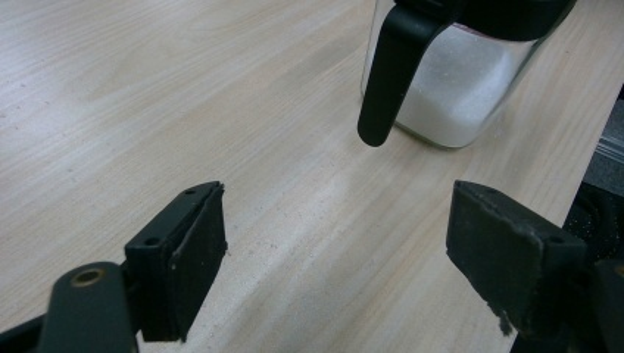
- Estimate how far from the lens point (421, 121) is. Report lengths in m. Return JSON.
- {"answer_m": 0.167}
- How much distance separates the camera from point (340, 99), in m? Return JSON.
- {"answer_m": 0.196}
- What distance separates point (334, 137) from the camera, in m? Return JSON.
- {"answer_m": 0.179}
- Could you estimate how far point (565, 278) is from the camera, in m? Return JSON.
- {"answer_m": 0.064}
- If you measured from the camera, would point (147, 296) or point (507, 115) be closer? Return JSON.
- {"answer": "point (147, 296)"}
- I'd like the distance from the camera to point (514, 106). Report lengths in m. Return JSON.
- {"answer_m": 0.199}
